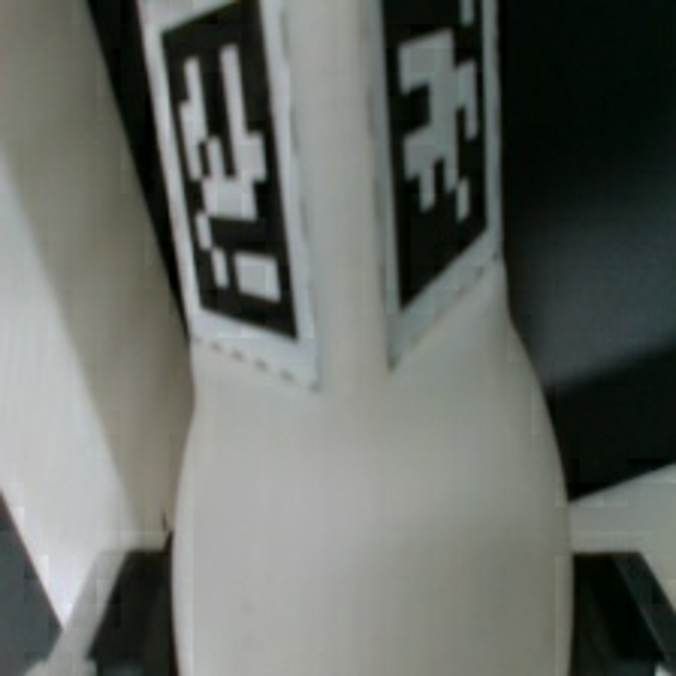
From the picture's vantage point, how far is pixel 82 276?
0.070 metres

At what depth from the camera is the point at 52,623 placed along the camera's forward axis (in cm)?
13.0

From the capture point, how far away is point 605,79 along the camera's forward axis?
0.087 meters

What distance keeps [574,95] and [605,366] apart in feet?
0.116

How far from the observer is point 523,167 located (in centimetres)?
9.2

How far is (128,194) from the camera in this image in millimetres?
81

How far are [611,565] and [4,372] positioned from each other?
98mm

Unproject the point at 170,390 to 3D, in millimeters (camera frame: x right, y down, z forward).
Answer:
(-30, 6, 83)

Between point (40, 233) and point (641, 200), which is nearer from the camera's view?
point (40, 233)

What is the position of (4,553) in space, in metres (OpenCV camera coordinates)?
(-0.088, 0.033, 0.124)

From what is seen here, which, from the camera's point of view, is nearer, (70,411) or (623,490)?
(70,411)

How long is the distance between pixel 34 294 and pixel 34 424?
1.1cm

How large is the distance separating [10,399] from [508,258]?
0.087m

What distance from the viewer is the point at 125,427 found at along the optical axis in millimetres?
73

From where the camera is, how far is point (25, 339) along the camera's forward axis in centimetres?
6.4

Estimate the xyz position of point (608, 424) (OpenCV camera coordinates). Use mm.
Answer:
(59, 12, 107)

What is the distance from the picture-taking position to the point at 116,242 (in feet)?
0.254

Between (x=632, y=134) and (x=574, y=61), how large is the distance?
0.57 inches

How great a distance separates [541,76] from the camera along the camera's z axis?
3.43 inches
